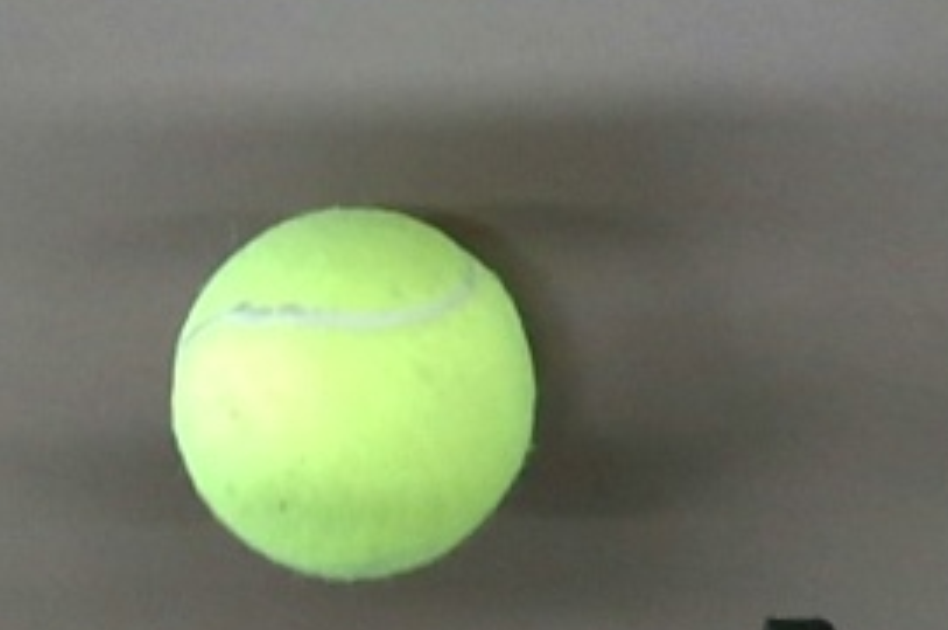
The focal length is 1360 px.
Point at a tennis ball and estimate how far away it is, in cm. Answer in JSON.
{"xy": [358, 386], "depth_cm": 24.0}
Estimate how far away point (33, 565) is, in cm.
29.3
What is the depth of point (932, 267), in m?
0.269
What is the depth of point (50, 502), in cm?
29.0
